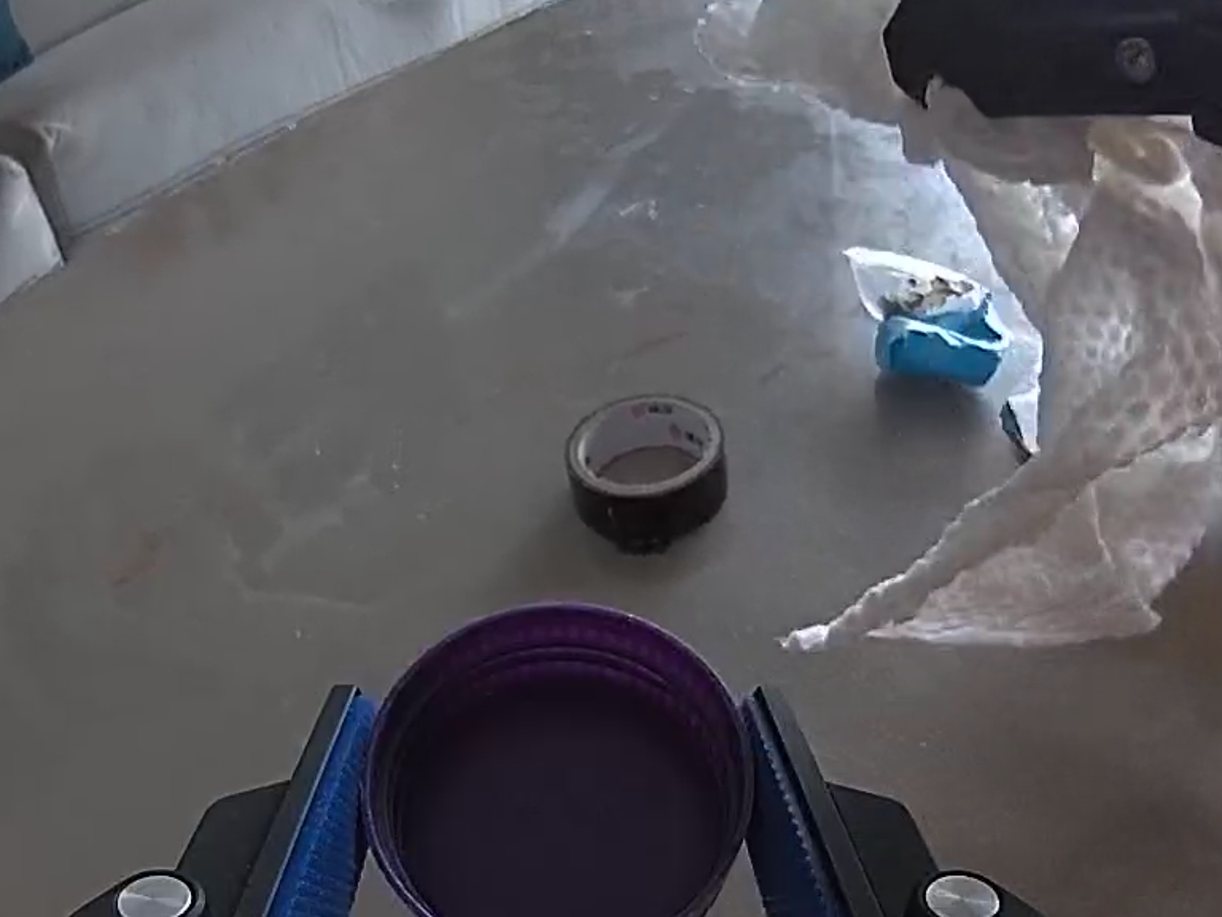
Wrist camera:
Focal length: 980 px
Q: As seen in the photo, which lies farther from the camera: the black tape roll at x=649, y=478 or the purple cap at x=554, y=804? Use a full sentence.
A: Of the black tape roll at x=649, y=478 and the purple cap at x=554, y=804, the one farther from the camera is the black tape roll.
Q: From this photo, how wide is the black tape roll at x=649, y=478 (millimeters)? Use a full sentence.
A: Measured across, the black tape roll at x=649, y=478 comes to 46 mm.
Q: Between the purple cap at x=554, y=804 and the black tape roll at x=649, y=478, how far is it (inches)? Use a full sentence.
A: Measured in 3D, the distance from the black tape roll at x=649, y=478 to the purple cap at x=554, y=804 is 7.4 in.
